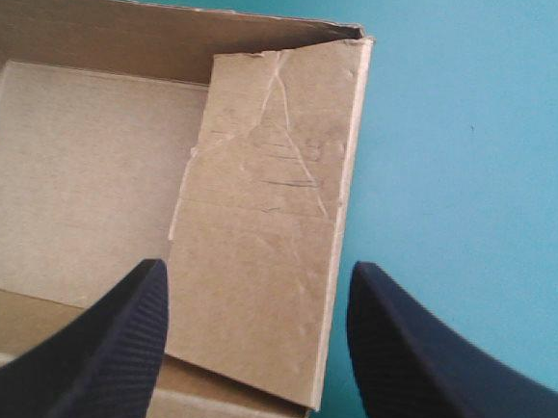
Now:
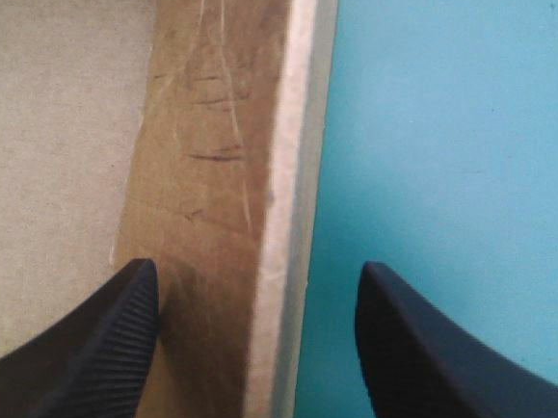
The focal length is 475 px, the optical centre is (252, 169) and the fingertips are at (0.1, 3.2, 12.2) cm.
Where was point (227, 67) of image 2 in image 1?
[295, 143]
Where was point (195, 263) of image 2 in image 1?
[278, 231]
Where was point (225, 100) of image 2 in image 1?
[294, 158]
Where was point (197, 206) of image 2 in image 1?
[274, 206]
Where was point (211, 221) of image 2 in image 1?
[290, 212]
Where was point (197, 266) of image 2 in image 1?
[280, 233]
